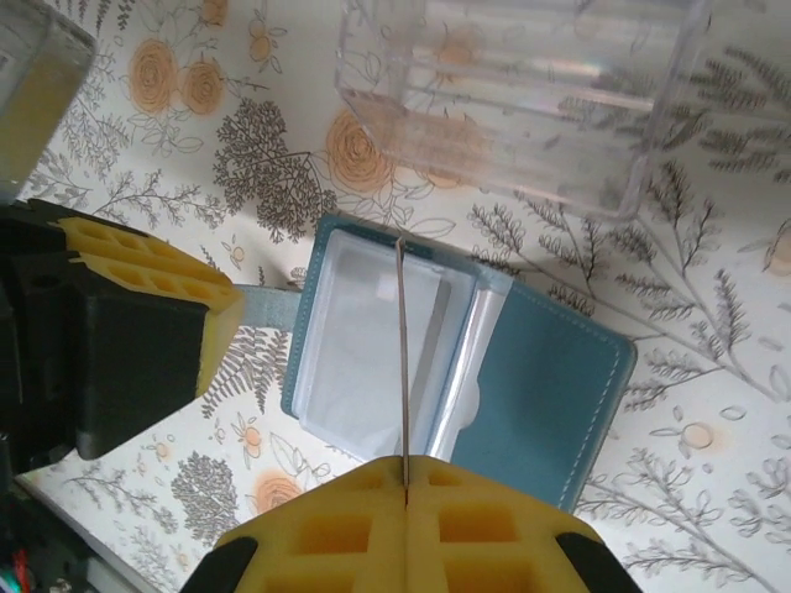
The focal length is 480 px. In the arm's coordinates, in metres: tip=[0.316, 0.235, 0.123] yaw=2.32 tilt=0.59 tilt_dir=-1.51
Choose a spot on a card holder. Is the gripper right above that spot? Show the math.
Card holder: at (517, 379)
Spot straight below the gripper: (514, 379)
Gap right in the picture ≈ 0.001 m
Gap up in the picture ≈ 0.000 m
Picture right, in the arm's axes = (cos(yaw), sin(yaw)) = (cos(2.32), sin(2.32)) = (-0.681, 0.732)
Picture up, in the arm's axes = (-sin(yaw), cos(yaw)) = (-0.732, -0.681)
Move = gap right × picture right + gap up × picture up = 0.001 × (-0.681, 0.732) + 0.000 × (-0.732, -0.681) = (-0.001, 0.001) m
New position = tip + move = (0.316, 0.235) + (-0.001, 0.001) = (0.315, 0.236) m
Distance to move = √((-0.001)² + 0.001²) = 0.001 m
Lined up (within 0.02 m)? 0.001 < 0.02, so yes
